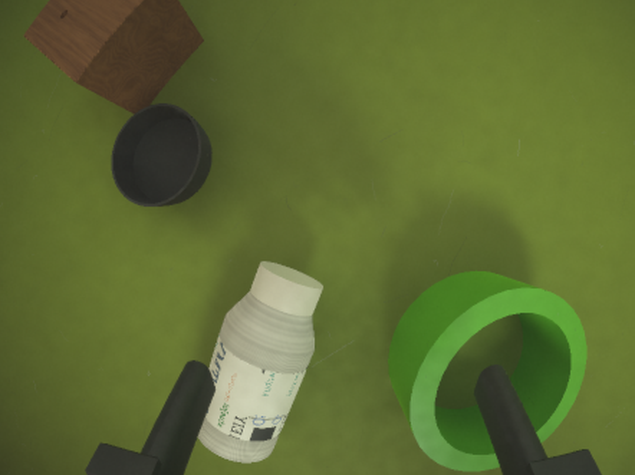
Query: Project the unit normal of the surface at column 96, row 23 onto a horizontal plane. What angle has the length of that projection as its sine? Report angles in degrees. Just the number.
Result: 0
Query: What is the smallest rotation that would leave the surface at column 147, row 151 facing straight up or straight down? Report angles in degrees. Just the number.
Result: 0
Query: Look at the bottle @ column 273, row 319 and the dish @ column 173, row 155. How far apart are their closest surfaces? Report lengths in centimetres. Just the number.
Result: 5
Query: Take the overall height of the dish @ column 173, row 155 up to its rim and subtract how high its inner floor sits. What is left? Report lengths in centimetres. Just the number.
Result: 2
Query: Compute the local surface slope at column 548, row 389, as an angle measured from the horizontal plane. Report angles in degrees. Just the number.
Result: 90
